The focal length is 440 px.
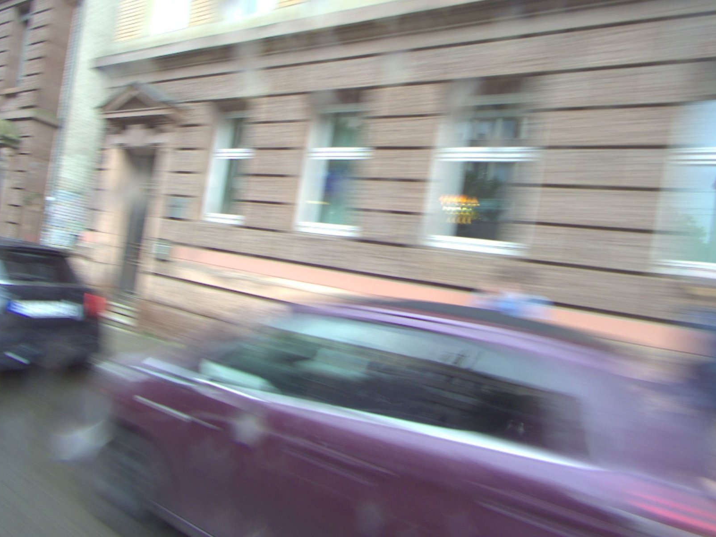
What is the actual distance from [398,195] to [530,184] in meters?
1.55

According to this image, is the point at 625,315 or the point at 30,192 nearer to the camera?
the point at 625,315

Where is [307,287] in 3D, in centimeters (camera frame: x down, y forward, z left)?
(26, 614, 71)

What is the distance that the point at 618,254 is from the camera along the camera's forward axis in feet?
14.7

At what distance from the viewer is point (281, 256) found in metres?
6.45

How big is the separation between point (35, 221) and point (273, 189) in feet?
25.1

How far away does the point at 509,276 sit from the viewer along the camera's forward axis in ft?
15.1

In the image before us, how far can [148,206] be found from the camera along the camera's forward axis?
27.9 feet

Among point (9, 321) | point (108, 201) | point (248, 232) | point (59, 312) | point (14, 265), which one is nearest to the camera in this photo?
point (9, 321)

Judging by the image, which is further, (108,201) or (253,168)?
(108,201)

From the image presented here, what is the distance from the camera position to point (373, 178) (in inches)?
229

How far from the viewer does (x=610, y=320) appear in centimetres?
444

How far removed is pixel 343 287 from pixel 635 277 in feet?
10.8

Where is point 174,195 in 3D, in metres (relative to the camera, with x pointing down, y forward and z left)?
(-1.23, 7.68, 3.22)

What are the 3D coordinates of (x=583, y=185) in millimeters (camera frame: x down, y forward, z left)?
(-818, 4675, -2323)

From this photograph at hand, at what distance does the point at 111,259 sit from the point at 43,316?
4602 millimetres

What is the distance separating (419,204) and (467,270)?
1.01 metres

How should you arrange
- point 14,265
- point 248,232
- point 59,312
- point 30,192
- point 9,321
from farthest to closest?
point 30,192 > point 248,232 > point 14,265 > point 59,312 > point 9,321

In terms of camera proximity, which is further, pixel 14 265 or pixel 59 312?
pixel 14 265

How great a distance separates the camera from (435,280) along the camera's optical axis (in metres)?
5.30

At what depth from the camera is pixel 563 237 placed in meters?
4.71

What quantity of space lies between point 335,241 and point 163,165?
151 inches

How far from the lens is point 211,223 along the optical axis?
751 centimetres
